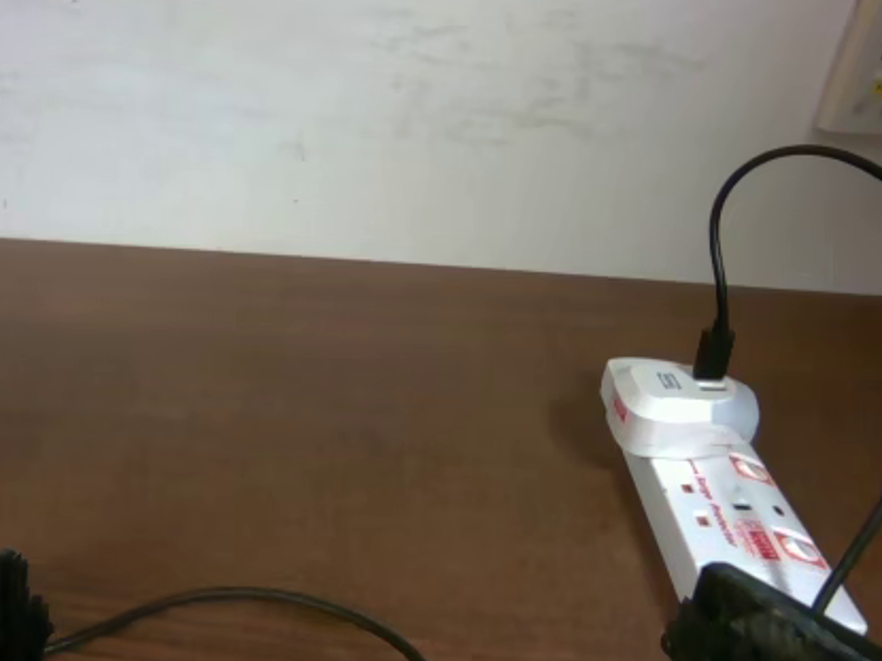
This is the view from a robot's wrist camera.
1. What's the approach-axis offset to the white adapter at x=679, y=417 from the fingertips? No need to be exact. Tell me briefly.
Around 9 inches forward.
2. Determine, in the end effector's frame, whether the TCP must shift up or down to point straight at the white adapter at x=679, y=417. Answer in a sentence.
The gripper should go down.
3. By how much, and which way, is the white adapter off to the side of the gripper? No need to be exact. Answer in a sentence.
It comes to 6 inches right.
